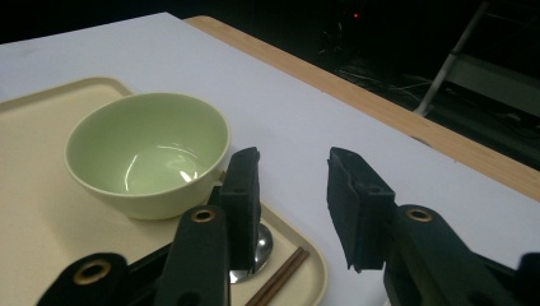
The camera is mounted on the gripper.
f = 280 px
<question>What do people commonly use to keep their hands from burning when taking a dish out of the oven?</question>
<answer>Oven mitts.</answer>
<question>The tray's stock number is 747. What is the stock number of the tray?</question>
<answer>The tray's stock number is 747.</answer>
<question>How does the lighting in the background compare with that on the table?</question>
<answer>The background is much darker.</answer>
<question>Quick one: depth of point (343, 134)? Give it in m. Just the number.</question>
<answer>0.350</answer>
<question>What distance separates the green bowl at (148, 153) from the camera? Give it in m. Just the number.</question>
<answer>0.280</answer>
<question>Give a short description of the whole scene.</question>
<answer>A beige tray on a white tabletop with a wooden edge holds a pale green bowl, a metal spoon and brown chopsticks. Two black gripper fingers reach in from the bottom of the view. Beyond the table it is dark, with some cables and a small red light.</answer>
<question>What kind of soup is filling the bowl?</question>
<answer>None; the bowl is empty.</answer>
